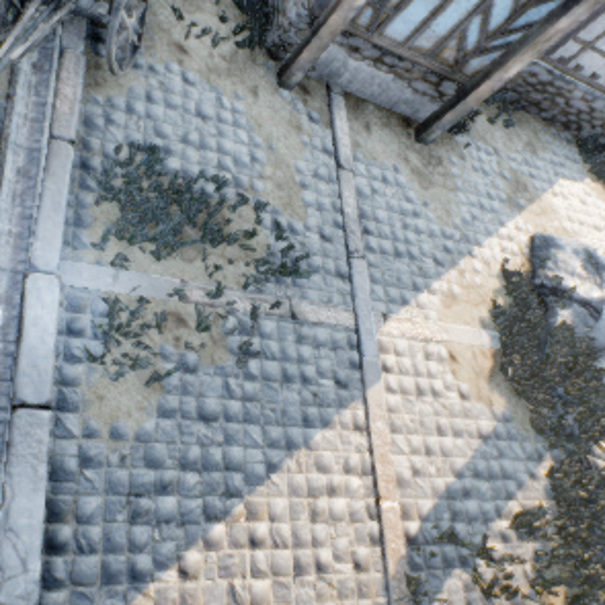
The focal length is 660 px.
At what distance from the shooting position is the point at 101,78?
7871 mm

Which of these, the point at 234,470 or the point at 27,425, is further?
the point at 234,470

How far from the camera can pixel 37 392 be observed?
6.09 m

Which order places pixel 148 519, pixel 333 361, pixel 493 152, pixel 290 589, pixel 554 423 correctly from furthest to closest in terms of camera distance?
pixel 493 152 → pixel 554 423 → pixel 333 361 → pixel 290 589 → pixel 148 519

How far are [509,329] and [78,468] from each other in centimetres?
642

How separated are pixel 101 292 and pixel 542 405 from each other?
6280mm

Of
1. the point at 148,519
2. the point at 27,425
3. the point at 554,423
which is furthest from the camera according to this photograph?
the point at 554,423

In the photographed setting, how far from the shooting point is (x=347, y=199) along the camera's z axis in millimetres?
9298

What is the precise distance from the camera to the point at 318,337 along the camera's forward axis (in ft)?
27.0

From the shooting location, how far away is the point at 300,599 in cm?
692

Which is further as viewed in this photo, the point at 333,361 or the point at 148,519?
the point at 333,361

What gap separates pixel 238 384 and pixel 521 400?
450 cm

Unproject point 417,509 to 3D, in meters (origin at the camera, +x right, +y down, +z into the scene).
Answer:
(1.32, 2.39, 8.09)

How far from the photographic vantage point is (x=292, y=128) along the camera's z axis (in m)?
9.34

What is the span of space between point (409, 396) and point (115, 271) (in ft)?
13.3

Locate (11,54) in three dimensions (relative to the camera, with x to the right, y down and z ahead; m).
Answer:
(-3.35, -2.86, 7.09)

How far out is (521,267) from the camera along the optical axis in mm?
10933

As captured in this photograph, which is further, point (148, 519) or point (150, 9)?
point (150, 9)

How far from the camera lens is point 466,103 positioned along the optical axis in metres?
9.90

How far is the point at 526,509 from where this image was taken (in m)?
8.92

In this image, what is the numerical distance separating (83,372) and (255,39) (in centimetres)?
552

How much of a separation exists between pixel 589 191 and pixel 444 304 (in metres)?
5.31

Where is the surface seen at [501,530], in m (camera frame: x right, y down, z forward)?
(2.44, 2.79, 8.66)
